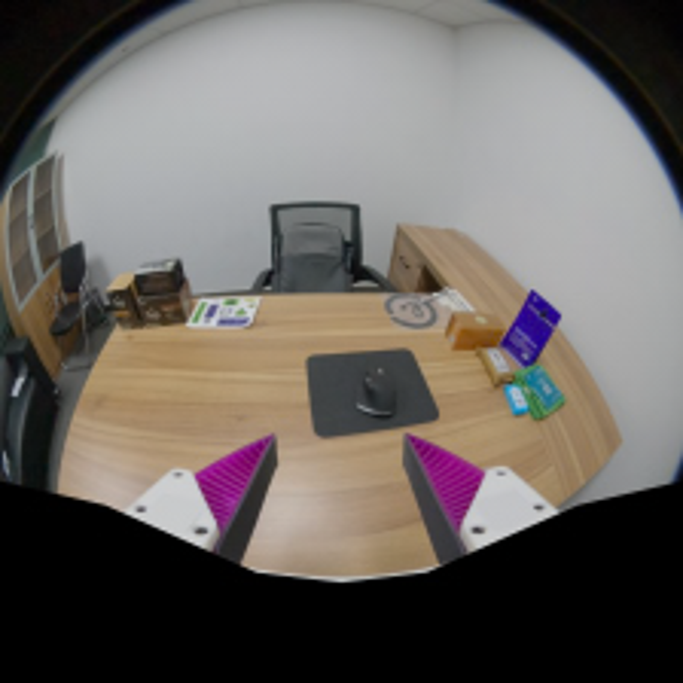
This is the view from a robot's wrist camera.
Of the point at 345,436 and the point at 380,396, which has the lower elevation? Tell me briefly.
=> The point at 345,436 is lower.
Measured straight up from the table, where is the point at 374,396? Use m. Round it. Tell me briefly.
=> Its height is 0.03 m.
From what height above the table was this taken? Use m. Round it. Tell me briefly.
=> The camera is at 0.44 m.
